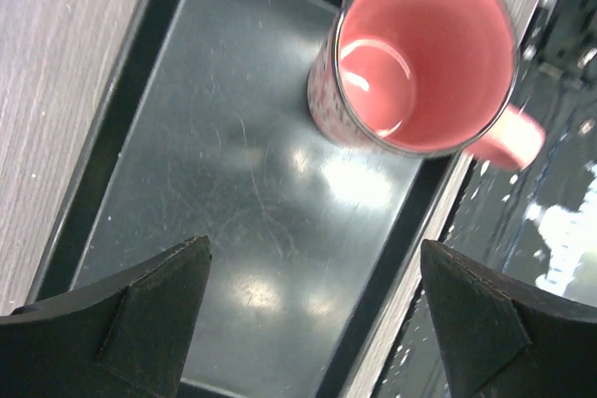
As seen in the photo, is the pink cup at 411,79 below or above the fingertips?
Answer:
Above.
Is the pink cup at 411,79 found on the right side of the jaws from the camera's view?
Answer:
Yes.
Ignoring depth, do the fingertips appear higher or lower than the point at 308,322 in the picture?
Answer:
Higher.
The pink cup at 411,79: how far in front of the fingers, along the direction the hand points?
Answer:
Approx. 16 centimetres.
